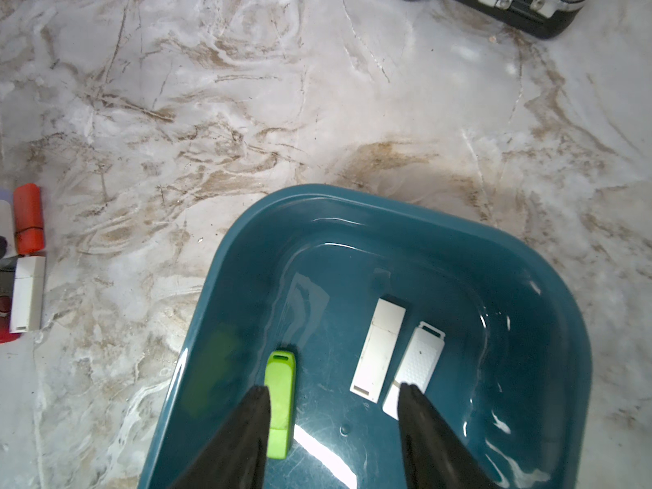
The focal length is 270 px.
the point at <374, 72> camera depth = 8 in
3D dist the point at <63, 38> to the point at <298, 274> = 12 in
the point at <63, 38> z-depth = 10 in
